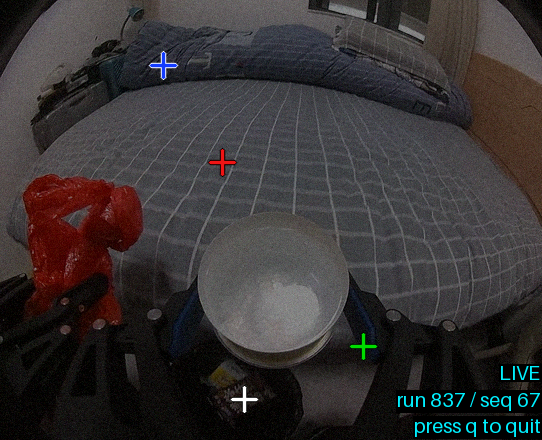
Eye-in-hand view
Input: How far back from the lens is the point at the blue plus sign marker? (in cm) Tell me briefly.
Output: About 69.7 cm.
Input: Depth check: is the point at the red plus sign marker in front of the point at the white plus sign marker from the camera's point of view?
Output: Yes.
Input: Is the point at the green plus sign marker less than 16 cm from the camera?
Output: Yes.
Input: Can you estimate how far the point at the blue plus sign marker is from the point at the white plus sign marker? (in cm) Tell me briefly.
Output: Close to 133.2 cm.
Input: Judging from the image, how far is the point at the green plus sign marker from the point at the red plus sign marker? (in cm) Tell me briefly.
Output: Close to 30.8 cm.
